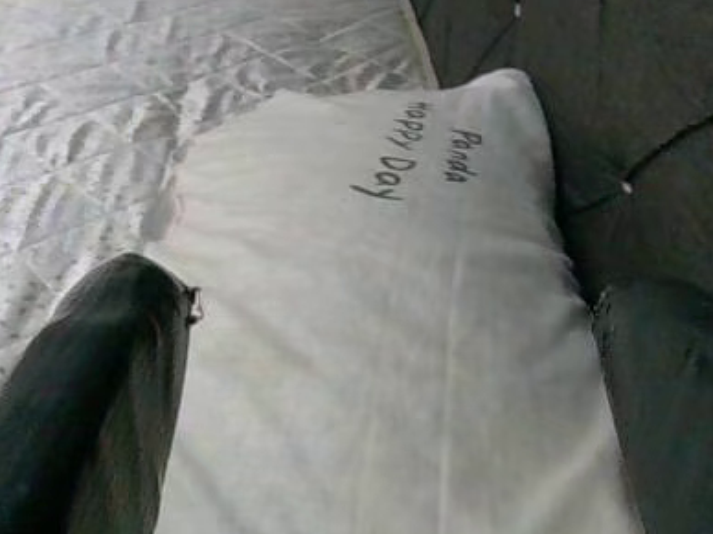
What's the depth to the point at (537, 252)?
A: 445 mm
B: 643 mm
A
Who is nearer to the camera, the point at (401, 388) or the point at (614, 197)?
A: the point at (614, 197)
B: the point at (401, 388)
B
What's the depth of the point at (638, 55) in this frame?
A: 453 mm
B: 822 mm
A
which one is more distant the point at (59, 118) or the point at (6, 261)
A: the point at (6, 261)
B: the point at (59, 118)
B
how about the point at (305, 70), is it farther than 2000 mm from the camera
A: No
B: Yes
A
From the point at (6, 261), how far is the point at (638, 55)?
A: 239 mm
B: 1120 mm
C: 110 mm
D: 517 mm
D
